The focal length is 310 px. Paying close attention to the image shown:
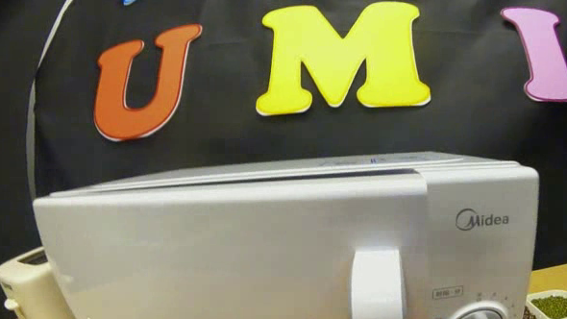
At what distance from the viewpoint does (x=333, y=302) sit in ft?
0.479

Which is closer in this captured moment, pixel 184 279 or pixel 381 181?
pixel 381 181

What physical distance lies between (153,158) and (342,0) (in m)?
0.549

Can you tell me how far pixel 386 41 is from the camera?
22.44 inches

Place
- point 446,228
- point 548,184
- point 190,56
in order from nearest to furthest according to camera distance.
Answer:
point 446,228, point 548,184, point 190,56

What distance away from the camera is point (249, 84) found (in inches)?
24.29

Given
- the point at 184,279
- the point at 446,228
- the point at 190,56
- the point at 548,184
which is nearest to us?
the point at 446,228

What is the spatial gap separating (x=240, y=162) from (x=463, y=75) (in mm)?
488

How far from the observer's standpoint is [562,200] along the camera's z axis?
0.430 m

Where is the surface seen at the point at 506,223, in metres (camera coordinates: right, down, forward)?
(0.114, 0.036, 0.124)

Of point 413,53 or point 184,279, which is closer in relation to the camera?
point 184,279

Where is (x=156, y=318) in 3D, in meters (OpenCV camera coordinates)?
(-0.101, 0.115, 0.177)

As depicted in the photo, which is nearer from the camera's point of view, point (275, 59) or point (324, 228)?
point (324, 228)

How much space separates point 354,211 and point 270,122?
47.6 cm

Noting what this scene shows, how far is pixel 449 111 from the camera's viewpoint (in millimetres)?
528

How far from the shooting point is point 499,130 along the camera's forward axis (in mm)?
493

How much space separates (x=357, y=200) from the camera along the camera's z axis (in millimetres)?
145

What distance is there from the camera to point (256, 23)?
0.627 meters

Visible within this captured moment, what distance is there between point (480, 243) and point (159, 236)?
184mm

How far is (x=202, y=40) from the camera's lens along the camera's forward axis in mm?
642

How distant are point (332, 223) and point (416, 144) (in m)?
0.459

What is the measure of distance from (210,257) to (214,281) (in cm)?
1.7

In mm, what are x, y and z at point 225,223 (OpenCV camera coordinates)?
(-33, 37, 162)
